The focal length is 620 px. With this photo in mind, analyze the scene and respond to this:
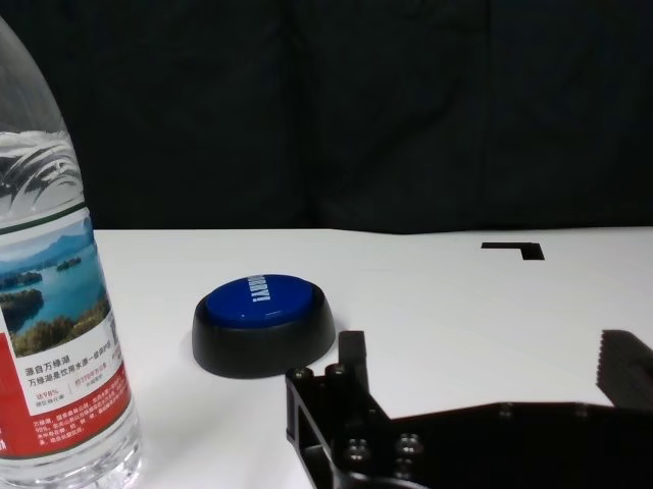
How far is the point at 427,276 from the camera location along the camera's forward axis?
1.544ft

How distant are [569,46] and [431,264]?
19.8 cm

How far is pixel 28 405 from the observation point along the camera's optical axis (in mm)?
228

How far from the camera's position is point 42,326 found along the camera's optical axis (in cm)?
22.2

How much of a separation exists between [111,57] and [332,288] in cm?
30.2

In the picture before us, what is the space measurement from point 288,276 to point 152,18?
0.965 feet

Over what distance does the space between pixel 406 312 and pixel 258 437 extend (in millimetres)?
153

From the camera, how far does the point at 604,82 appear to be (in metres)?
0.48

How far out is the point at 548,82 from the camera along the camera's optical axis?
0.49 m

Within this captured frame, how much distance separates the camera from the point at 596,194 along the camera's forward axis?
0.53 m

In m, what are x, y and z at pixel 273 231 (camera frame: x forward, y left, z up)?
(0.605, 0.061, 0.021)

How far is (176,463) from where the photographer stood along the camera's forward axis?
0.28 metres

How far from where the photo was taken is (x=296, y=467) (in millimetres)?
274

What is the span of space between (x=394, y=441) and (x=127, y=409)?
184 mm

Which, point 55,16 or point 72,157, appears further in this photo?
point 55,16

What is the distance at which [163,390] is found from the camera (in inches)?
13.54

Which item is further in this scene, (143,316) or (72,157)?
(143,316)

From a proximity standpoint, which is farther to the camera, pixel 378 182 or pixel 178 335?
pixel 378 182

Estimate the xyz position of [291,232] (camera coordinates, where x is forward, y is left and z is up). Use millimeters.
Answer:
(602, 44, 20)

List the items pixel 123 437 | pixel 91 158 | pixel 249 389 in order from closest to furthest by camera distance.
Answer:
pixel 123 437
pixel 249 389
pixel 91 158

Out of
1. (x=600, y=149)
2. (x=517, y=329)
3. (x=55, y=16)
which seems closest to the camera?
(x=517, y=329)

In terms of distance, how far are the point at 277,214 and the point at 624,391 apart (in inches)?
19.23

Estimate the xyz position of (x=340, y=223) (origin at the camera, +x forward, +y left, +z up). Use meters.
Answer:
(0.599, -0.004, 0.029)
